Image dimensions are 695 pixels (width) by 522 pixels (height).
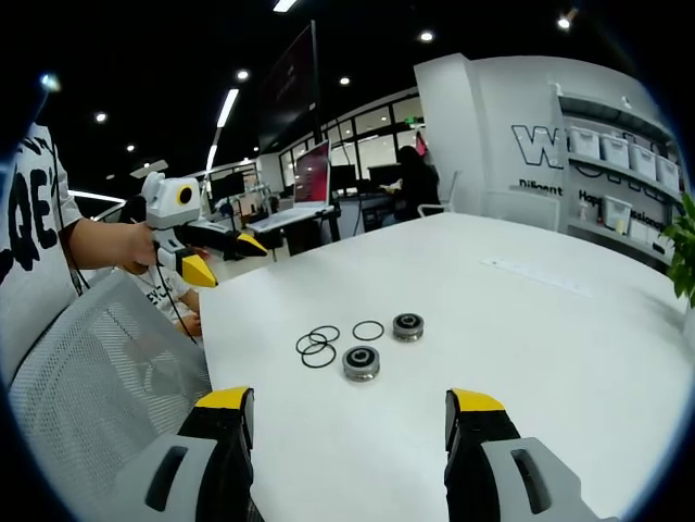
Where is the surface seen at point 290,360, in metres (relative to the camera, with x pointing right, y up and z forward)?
(-0.076, -0.108, 0.275)

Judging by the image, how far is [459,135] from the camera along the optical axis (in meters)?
1.92

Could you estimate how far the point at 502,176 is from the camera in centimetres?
184.6

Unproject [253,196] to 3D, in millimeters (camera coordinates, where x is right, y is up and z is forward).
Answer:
(-1962, 1636, 4198)

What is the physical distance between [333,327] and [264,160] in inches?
205.99

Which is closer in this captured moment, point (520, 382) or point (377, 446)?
point (377, 446)

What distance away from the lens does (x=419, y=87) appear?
2.02 meters

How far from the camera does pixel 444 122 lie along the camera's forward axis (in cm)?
198.2

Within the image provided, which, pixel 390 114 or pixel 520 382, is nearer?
pixel 520 382

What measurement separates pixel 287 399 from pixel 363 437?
3.67 inches

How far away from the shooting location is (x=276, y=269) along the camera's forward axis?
0.60 m

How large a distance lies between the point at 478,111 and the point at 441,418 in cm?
269.8

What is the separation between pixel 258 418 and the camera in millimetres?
192

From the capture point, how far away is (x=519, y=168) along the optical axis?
5.590 ft

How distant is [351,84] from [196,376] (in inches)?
161.68

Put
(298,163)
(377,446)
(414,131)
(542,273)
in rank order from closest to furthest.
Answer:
1. (377,446)
2. (542,273)
3. (298,163)
4. (414,131)

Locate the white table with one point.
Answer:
[564, 359]

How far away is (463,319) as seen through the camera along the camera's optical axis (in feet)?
1.01
